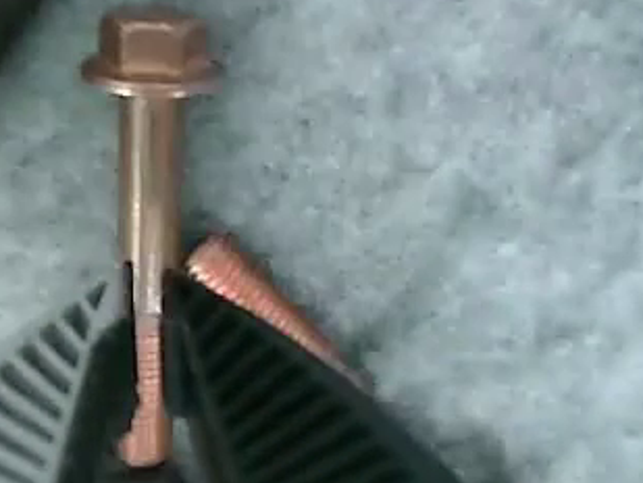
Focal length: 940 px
### From this vantage point, how far off is the copper bolt at (150, 132)?
13.5 cm

### Between the copper bolt at (150, 132) and the spot at (306, 265), what's the distance?
3.8 cm

### For this image, is the camera closer to the spot at (184, 304) or not, when compared with the spot at (450, 394)? True or false?
True

